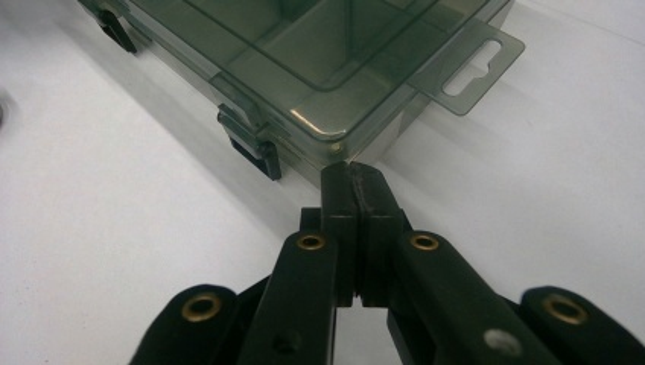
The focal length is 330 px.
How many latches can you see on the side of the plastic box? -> There are two latches in view.
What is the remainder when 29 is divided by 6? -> The remainder is 5
How far into the scene is the latch at (254, 143), counting from the camera? -> about 4.7 inches
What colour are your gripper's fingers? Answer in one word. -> Black
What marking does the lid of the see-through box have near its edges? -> It has a raised line running parallel to its edges, with a rounded corner.
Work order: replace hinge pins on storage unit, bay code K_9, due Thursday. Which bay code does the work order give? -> The work order gives bay code K_9.
What depth would a depth sensor at the camera report for the spot at pixel (613, 136)? -> about 5.5 inches
